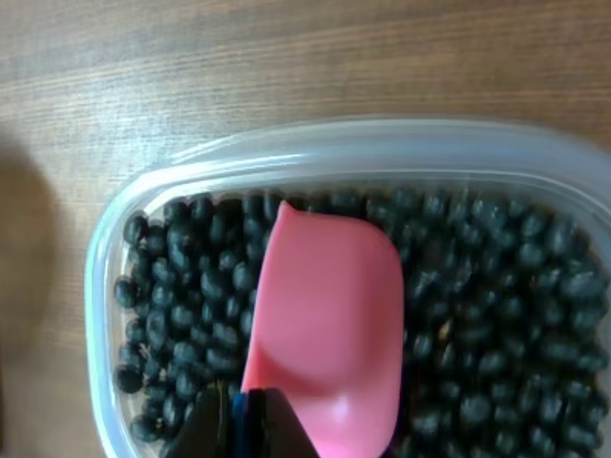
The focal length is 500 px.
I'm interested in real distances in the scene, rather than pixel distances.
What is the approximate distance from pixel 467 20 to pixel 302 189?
3.49 inches

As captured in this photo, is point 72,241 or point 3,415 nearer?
point 72,241

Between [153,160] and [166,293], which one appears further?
[153,160]

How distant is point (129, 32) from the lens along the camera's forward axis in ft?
0.761

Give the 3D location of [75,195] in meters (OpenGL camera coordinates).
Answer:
(-0.123, 0.018, -0.253)

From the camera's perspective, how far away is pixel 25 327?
276 millimetres

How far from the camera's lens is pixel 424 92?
184 mm

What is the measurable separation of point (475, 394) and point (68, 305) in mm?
212

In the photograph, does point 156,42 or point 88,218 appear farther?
point 88,218

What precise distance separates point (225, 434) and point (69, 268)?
21.9cm

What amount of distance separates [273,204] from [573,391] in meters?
0.097

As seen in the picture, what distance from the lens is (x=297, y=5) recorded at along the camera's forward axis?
199mm

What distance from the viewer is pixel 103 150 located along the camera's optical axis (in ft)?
0.798

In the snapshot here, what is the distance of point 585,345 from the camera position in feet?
0.475

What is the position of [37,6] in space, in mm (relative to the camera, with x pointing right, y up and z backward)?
(-146, 122, -254)

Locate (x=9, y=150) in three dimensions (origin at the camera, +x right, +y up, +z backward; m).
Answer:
(-0.173, 0.046, -0.270)

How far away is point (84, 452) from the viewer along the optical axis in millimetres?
264

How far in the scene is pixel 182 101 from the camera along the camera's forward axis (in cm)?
22.3

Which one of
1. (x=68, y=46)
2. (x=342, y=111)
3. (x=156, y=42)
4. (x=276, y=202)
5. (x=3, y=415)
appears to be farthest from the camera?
(x=3, y=415)

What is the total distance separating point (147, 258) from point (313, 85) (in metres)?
0.098

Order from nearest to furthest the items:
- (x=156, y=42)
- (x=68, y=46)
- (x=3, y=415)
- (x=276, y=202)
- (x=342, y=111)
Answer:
(x=276, y=202) → (x=342, y=111) → (x=156, y=42) → (x=68, y=46) → (x=3, y=415)

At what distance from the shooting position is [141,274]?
0.151 meters

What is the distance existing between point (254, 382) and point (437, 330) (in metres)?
0.063
